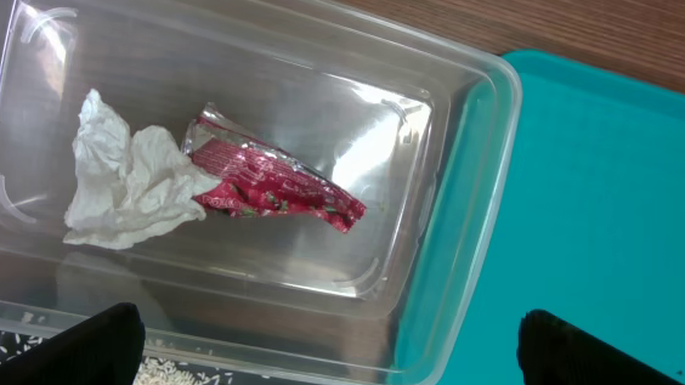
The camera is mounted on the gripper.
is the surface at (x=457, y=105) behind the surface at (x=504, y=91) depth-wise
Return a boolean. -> True
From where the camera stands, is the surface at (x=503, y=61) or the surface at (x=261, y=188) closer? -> The surface at (x=503, y=61)
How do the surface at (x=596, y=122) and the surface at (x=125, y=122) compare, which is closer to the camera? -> The surface at (x=125, y=122)
